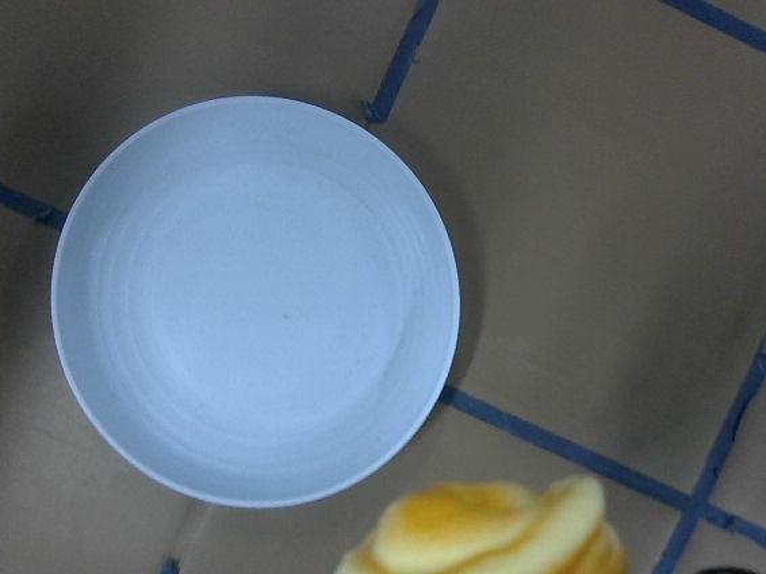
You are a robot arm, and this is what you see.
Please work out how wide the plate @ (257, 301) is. Approximately 197 mm.
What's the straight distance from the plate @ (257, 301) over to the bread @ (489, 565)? About 237 mm.
